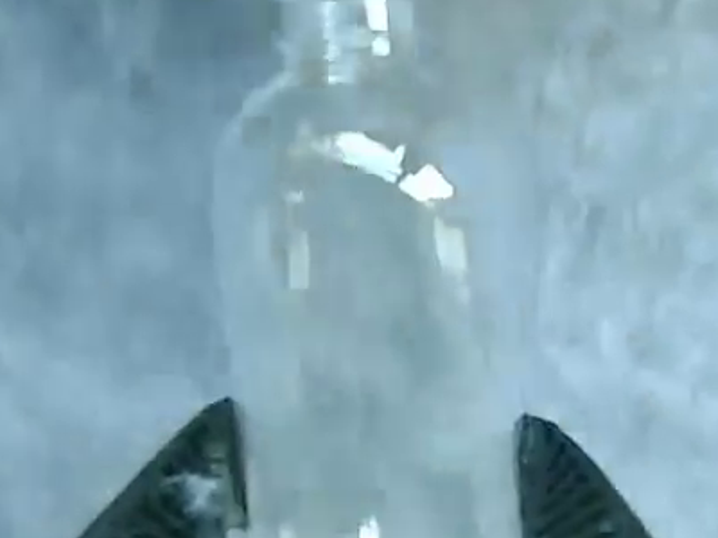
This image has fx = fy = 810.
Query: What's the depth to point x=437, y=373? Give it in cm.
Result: I'd estimate 12.6 cm.
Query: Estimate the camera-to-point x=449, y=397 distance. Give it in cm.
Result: 12.7 cm from the camera.
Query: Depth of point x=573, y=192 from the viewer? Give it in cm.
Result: Maybe 12.9 cm.
